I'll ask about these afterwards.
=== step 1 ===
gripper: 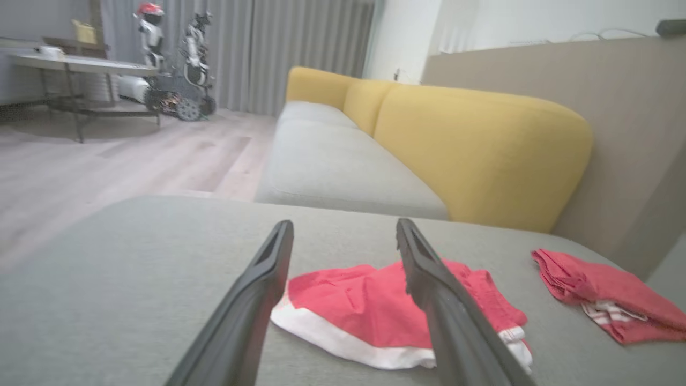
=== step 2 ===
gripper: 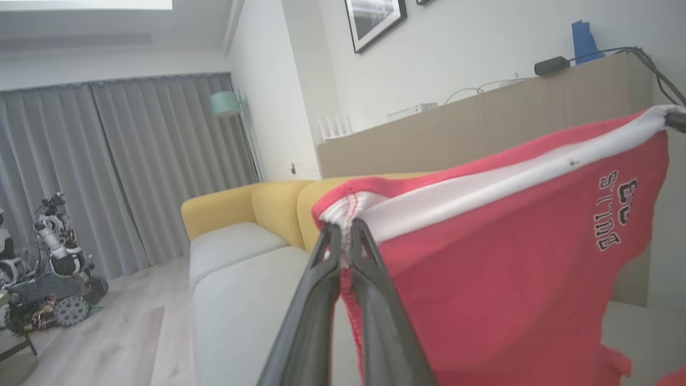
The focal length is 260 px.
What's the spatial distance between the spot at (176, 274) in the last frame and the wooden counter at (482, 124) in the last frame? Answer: 2.83 m.
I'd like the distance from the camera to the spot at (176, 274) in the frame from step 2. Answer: 2.52 m.
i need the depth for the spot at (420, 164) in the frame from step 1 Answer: 1.07 m.
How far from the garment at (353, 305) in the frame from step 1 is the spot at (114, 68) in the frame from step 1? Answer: 2.08 m.
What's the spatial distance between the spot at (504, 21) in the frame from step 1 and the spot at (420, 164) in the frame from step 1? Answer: 1.15 m.
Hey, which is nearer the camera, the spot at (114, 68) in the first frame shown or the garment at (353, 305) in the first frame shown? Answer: The garment at (353, 305) in the first frame shown.
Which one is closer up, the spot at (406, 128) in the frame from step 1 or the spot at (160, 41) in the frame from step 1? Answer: The spot at (406, 128) in the frame from step 1.
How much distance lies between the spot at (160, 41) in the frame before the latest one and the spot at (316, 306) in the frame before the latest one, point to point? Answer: 3.75 m.
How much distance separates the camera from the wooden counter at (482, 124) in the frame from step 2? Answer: 0.80 m.
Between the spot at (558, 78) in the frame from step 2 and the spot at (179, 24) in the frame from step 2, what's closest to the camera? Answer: The spot at (558, 78) in the frame from step 2.
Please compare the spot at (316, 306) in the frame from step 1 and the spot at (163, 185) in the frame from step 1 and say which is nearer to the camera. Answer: The spot at (316, 306) in the frame from step 1.
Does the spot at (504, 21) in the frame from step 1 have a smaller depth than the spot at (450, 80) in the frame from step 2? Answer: No.
